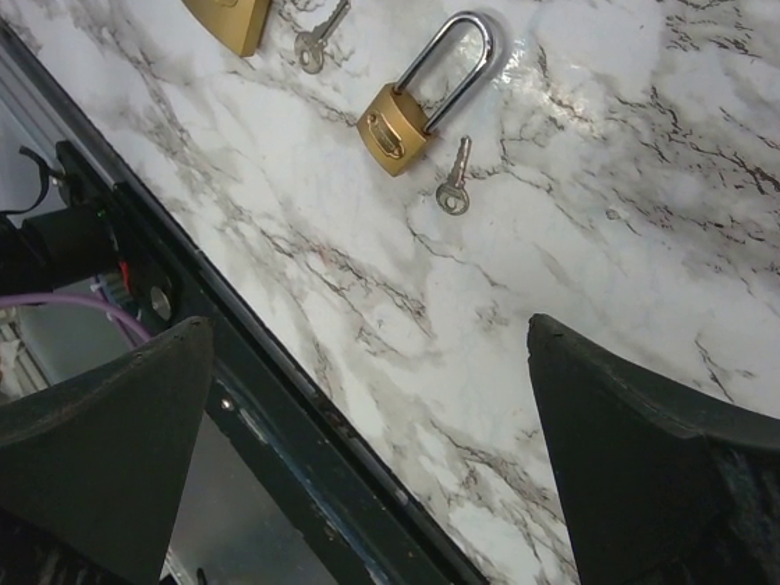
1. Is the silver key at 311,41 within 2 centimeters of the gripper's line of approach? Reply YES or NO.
NO.
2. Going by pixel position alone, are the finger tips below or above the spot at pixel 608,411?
Above.
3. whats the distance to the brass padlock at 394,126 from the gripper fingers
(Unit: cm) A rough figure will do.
10
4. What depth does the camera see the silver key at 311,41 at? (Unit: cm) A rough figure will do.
25
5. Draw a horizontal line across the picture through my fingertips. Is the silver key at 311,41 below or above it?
Above.
